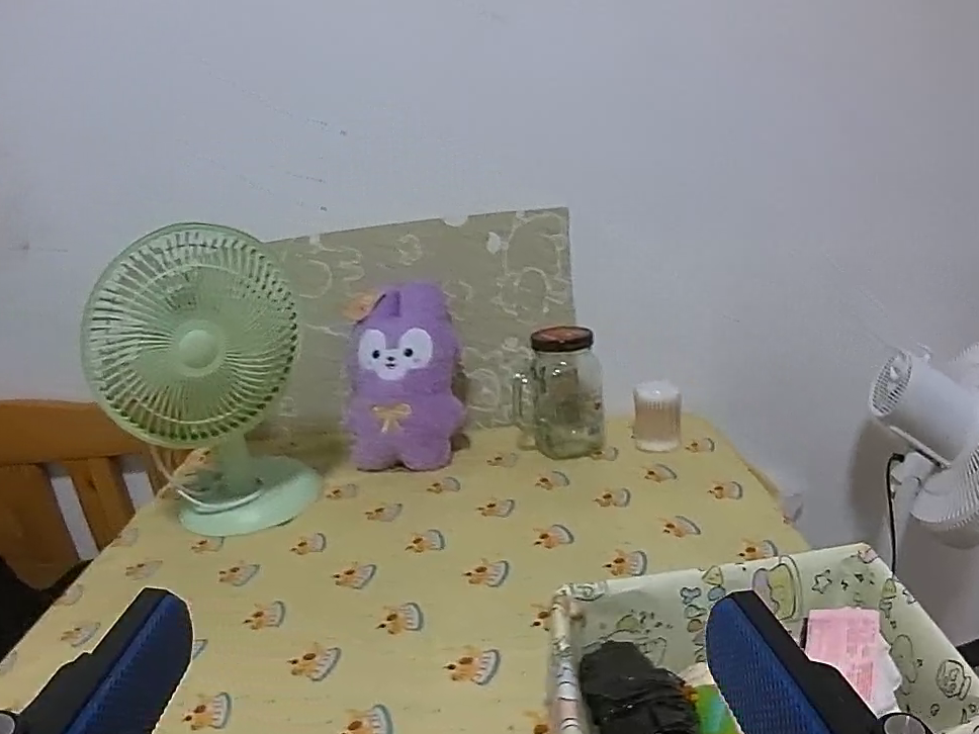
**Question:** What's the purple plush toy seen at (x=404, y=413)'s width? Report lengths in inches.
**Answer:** Around 4.8 in, I'd say.

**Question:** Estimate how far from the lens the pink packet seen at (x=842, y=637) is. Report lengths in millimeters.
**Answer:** 248 mm from the camera.

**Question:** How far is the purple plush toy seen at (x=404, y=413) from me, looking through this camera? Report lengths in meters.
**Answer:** It's roughly 0.714 m from the lens.

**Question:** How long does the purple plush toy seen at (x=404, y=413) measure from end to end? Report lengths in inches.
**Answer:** Estimated 8.7 in.

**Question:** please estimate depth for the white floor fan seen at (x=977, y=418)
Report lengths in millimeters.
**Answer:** Depth: 580 mm.

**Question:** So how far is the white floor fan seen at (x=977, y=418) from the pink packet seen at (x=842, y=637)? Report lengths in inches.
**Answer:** It comes to 23.4 in.

